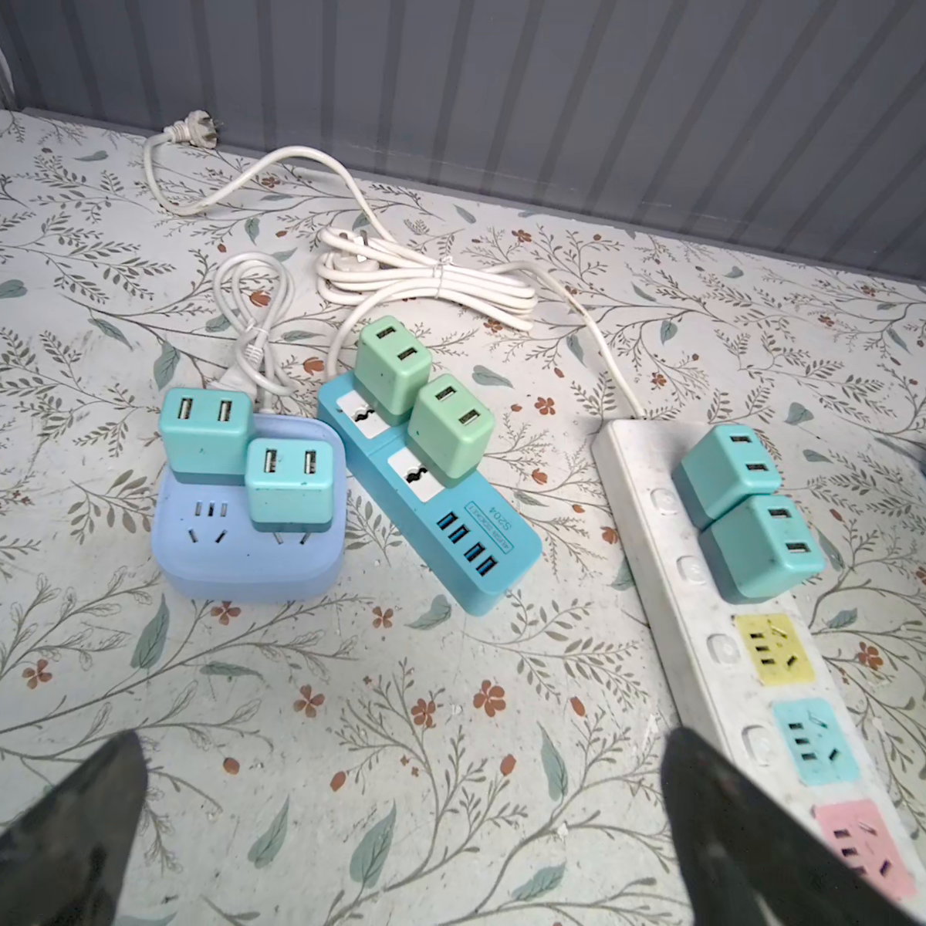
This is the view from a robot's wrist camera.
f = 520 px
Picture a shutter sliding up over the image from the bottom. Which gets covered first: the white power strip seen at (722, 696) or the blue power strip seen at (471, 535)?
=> the white power strip
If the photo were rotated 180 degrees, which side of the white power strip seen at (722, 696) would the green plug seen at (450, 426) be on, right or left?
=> right
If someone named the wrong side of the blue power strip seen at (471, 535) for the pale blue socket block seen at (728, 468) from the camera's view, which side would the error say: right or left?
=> left
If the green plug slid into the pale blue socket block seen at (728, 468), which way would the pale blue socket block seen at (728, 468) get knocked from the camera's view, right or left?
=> right
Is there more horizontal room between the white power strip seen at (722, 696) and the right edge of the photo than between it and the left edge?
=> no
